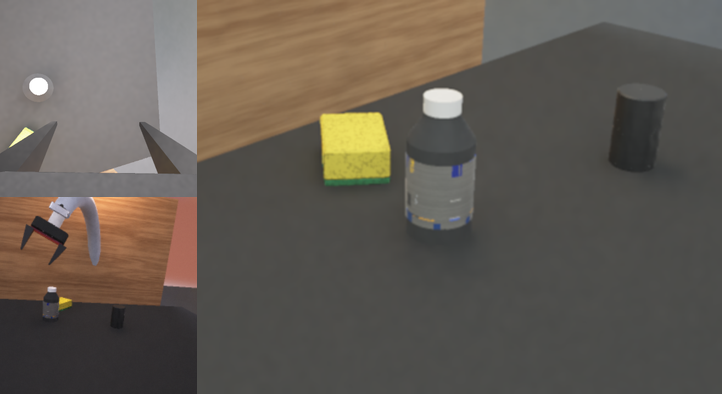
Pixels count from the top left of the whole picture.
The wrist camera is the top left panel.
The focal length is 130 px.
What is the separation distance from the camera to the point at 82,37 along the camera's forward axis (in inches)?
15.36

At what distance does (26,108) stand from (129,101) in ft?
1.03

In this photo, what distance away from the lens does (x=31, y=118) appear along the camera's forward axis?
1.100 feet

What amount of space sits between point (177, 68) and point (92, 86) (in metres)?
1.48

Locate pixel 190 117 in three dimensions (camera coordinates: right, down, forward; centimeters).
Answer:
(108.4, 22.5, 162.3)

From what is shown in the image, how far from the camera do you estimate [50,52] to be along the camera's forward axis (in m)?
0.35

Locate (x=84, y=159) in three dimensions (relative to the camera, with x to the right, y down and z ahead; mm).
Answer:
(-41, 175, 395)

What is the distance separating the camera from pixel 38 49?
34.0 centimetres

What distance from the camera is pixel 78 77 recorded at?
0.39m

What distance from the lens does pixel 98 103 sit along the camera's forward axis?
16.25 inches

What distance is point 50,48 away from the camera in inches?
13.87

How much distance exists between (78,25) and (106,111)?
0.892ft

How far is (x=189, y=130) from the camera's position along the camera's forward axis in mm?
1613

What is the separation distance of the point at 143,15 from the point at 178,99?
132.3 cm
